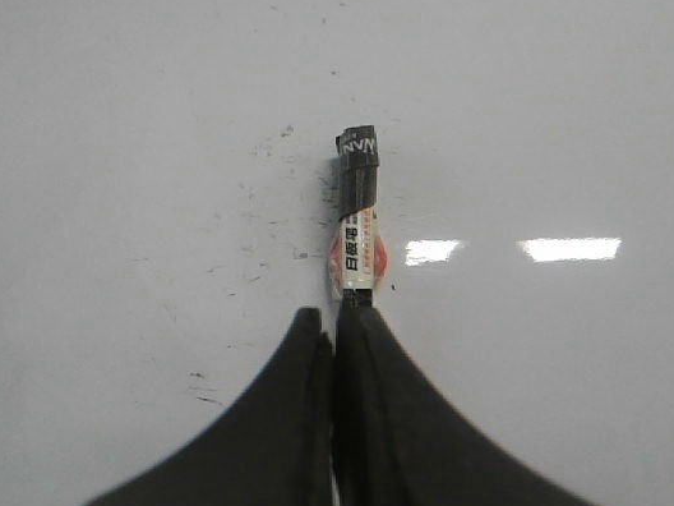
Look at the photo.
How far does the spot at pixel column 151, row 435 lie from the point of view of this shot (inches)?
13.0
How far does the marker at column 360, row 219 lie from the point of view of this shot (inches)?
11.9
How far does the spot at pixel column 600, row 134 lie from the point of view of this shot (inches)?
12.9
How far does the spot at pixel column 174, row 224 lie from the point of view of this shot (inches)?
13.1
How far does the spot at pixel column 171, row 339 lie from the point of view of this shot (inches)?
13.0
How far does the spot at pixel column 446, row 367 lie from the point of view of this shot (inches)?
12.8
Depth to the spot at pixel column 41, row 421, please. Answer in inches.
13.1
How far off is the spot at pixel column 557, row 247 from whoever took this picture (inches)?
12.8
